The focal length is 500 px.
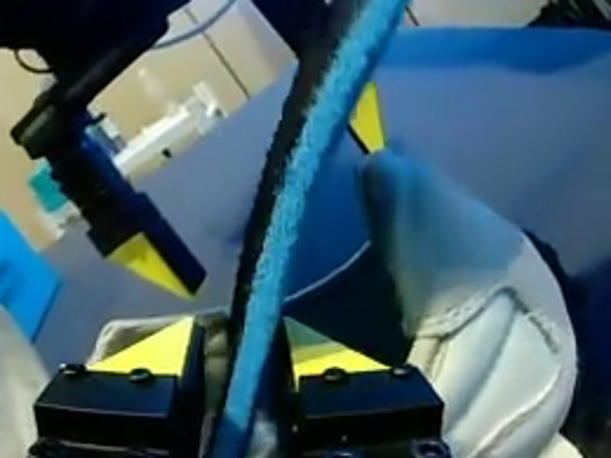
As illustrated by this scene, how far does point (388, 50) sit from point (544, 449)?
0.613 metres

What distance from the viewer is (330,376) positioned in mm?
92

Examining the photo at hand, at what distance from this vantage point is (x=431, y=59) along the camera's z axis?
1.723 ft

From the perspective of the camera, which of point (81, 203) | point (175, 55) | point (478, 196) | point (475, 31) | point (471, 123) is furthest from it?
point (175, 55)

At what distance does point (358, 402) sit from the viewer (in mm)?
83

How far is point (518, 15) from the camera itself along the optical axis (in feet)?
6.754

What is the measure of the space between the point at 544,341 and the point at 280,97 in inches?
29.56

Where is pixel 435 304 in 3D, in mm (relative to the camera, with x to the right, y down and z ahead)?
(27, 16, 102)

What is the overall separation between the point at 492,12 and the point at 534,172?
7.026 ft

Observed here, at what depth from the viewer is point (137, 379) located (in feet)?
0.279

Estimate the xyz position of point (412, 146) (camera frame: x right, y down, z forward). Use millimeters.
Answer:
(89, -65, 399)

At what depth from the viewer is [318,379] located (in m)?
0.091

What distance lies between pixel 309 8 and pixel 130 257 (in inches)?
4.57

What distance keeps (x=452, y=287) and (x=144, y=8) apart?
137mm

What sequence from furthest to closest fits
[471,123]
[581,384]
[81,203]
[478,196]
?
1. [471,123]
2. [478,196]
3. [81,203]
4. [581,384]

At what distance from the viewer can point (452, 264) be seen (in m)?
0.103

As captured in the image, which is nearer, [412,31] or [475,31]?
[475,31]

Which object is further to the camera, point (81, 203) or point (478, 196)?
point (478, 196)

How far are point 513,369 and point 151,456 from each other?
3.06 inches

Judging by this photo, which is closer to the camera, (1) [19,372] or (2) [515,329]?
(2) [515,329]

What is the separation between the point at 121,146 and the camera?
179.9 cm

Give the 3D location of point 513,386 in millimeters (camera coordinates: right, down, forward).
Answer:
(48, 38, 104)

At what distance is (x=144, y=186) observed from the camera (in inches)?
33.94
